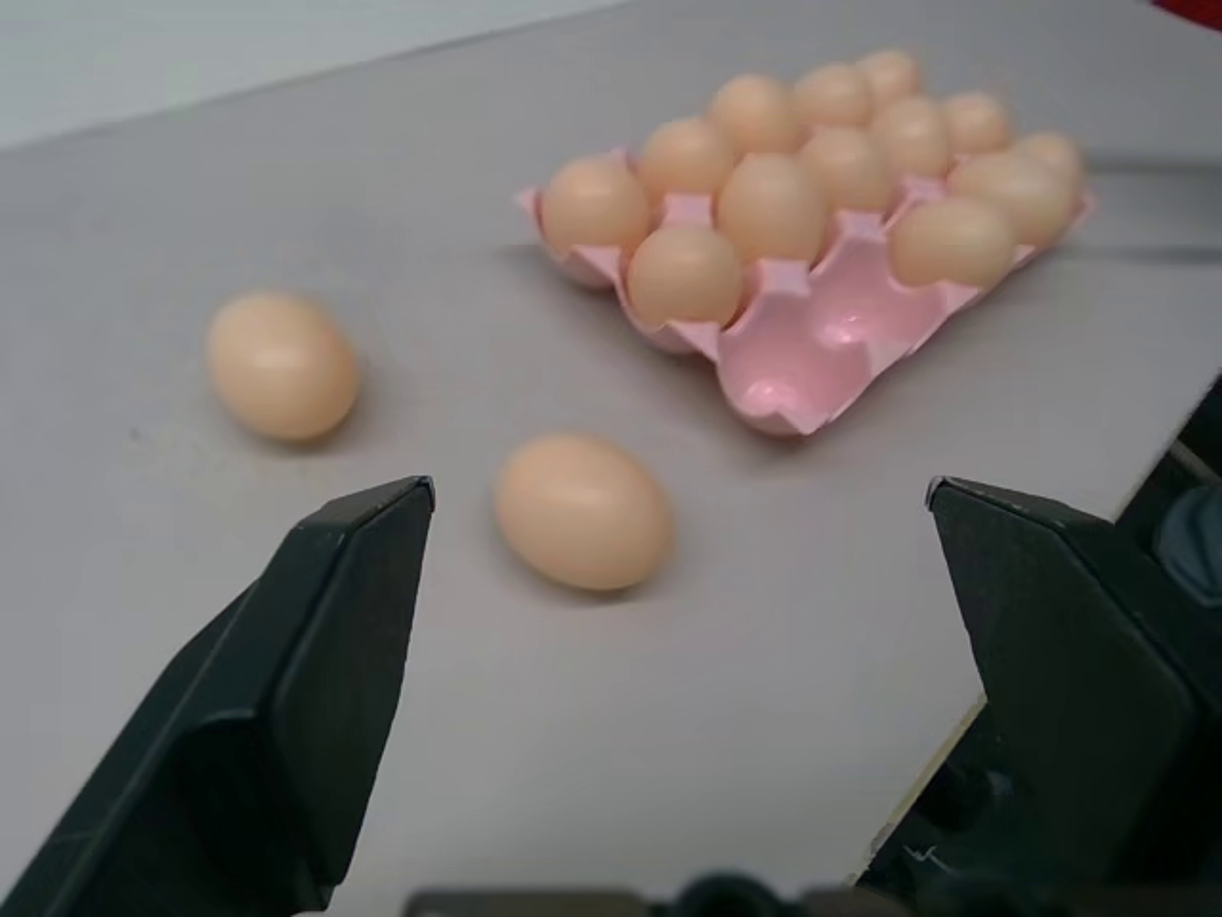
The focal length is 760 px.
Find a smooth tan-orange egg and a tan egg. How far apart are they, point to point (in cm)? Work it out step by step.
Smooth tan-orange egg: at (1037, 199), depth ≈ 27.5 cm
Tan egg: at (592, 205), depth ≈ 24.6 cm
Difference across the image ≈ 16.4 cm
Depth difference = 27.5 - 24.6 = 2.9 cm
Total distance = sqrt(difference across the image^2 + depth difference^2) = sqrt(16.4^2 + 2.9^2) = 16.7 cm
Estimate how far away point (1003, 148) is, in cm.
32.5
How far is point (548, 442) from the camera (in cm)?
19.1
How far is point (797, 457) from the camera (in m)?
0.243
